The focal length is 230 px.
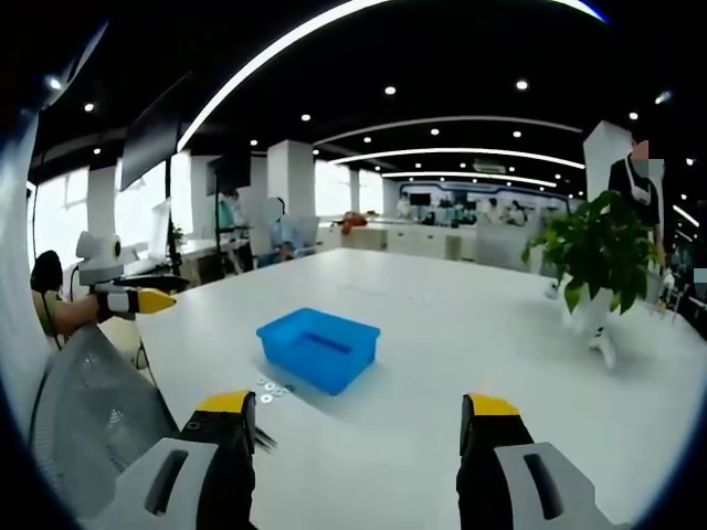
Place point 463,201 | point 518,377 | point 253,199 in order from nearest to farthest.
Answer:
point 518,377
point 253,199
point 463,201

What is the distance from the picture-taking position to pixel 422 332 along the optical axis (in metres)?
0.447

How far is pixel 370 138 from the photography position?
13.639 ft

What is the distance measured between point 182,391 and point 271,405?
15.1 centimetres

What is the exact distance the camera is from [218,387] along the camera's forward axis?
10.97 inches

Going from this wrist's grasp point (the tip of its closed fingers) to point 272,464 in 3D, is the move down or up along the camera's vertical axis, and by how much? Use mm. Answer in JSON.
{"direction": "down", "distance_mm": 126}

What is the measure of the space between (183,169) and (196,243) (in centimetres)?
216.8

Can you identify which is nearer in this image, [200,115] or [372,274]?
[372,274]

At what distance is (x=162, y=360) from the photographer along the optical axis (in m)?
0.310

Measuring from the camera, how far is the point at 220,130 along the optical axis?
9.275ft

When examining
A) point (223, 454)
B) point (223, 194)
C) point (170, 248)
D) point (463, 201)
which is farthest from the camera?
point (463, 201)

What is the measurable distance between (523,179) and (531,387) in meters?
5.715

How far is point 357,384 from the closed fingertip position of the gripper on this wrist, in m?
0.201

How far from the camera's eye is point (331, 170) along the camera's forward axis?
525.5cm

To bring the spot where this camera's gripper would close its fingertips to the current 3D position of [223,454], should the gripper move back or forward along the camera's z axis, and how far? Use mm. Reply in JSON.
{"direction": "back", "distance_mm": 55}

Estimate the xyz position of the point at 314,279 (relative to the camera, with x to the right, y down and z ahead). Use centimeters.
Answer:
(-14.6, -0.9, 79.5)

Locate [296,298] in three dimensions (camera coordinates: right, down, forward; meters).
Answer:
(-0.166, 0.045, 0.630)

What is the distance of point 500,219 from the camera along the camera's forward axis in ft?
14.126

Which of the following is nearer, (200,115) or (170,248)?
(170,248)

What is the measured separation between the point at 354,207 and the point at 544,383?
19.305 ft

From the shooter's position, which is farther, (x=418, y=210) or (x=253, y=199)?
(x=418, y=210)

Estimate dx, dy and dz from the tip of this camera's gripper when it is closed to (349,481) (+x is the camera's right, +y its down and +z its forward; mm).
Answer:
(-11, 129, 38)

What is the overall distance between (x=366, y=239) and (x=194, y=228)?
3235 mm

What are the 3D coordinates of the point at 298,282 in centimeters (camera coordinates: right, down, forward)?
(-19.6, -0.1, 77.5)

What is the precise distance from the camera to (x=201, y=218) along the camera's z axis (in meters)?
3.660

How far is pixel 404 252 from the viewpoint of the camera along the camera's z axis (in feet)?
9.388

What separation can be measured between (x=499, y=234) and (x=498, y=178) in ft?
13.624
